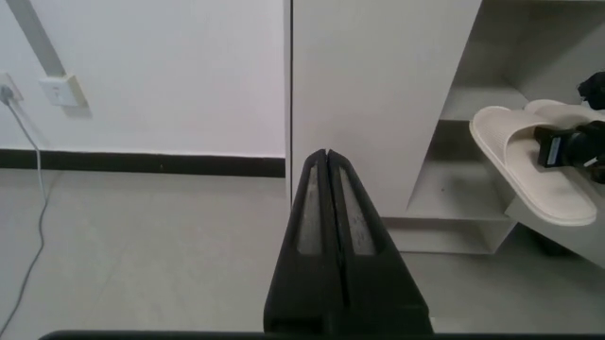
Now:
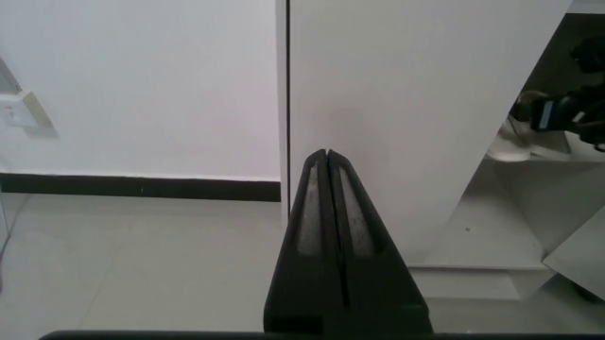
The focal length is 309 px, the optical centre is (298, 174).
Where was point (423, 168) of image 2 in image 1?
[396, 120]
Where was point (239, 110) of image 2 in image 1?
[249, 91]
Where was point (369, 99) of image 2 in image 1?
[353, 62]
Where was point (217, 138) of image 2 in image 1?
[230, 117]
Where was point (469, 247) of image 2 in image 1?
[442, 202]
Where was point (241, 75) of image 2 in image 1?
[252, 61]
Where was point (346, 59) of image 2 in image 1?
[336, 31]
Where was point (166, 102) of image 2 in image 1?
[188, 85]
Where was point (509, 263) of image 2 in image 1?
[475, 214]
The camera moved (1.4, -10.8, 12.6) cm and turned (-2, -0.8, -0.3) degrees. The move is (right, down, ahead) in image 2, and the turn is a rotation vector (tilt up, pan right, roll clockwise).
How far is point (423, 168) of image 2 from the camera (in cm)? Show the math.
Match in image 1: (396, 120)
Lens distortion: small
Without the rotation = (396, 120) rotated by (2, 0.8, 0.3) degrees = (402, 109)
Parallax in y = 109 - 168 = -59 px
Pixels from centre = 109 - 174 = -65 px
Depth = (focal length · move down - pixels from centre · move ahead) / parallax = (309 · (-10.8) - (-65) · 12.6) / (-59) = (-3337.2 - (-819)) / (-59) = -2518.2 / (-59) = 42.7 cm
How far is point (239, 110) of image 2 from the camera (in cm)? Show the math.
Match in image 1: (249, 91)
Lens distortion: small
Without the rotation = (249, 91) rotated by (2, 0.8, 0.3) degrees = (253, 79)
Parallax in y = 79 - 110 = -31 px
Pixels from centre = 79 - 174 = -95 px
Depth = (focal length · move down - pixels from centre · move ahead) / parallax = (309 · (-10.8) - (-95) · 12.6) / (-31) = (-3337.2 - (-1197)) / (-31) = -2140.2 / (-31) = 69.0 cm
